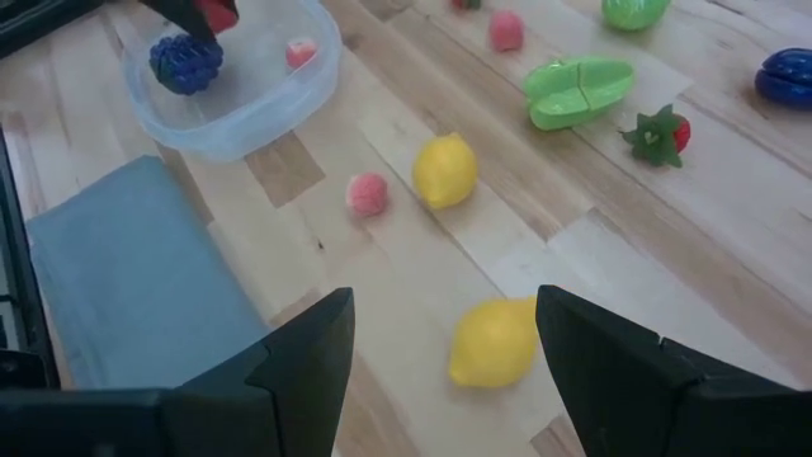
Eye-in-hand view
Q: does the gripper need to shift right to line up with the yellow lemon located at column 494, row 342
Answer yes or no.
A: Yes.
Q: Along the approach direction, how far must the gripper still advance to reach the yellow lemon located at column 494, row 342 in millimeters? Just the number.
A: 83
Q: If the gripper moves 700 mm in the direction it points, is it still short of the dark blue berry located at column 187, row 62, or not? Answer yes or no.
A: No.
Q: which way to nudge the arm for the dark blue berry located at column 187, row 62, left or right
A: left
